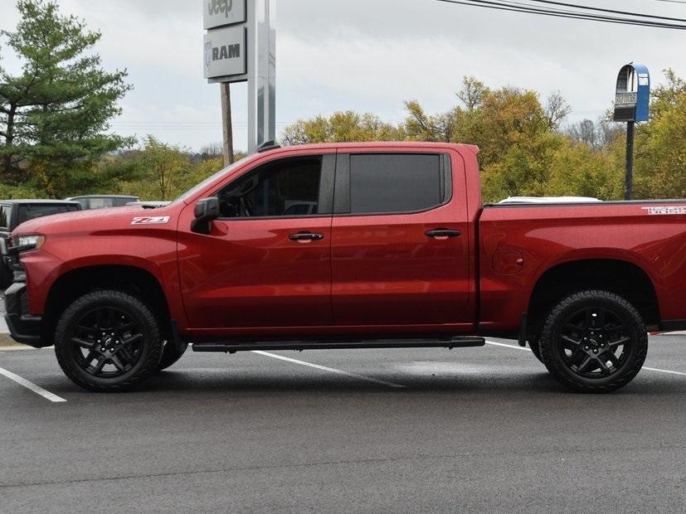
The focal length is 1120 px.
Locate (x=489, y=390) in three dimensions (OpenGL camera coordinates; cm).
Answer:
(128, -117, -971)

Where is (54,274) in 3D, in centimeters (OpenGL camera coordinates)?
(-238, -15, -929)

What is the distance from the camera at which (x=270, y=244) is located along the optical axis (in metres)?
9.16

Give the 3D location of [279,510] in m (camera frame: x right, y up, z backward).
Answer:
(-0.32, -1.27, -5.60)

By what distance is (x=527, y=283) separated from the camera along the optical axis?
916 centimetres

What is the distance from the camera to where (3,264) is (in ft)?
74.4

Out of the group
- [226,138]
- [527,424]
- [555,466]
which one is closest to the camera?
[555,466]

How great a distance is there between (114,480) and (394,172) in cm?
406

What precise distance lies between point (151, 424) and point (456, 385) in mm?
3136

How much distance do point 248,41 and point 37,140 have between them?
134 feet

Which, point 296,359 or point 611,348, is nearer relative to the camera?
point 611,348

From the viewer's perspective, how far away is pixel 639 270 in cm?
933

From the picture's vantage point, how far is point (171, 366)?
11.4m

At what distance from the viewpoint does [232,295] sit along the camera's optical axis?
9.19 m

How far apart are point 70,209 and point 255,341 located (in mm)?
14744

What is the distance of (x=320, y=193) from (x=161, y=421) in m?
2.38

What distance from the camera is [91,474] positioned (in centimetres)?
644

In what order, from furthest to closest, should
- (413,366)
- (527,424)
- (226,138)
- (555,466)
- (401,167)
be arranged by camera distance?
(226,138), (413,366), (401,167), (527,424), (555,466)

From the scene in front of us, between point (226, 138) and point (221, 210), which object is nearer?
point (221, 210)

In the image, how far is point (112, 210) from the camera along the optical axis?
9484mm

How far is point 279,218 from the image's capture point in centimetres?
927

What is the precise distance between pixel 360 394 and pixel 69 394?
2.45m
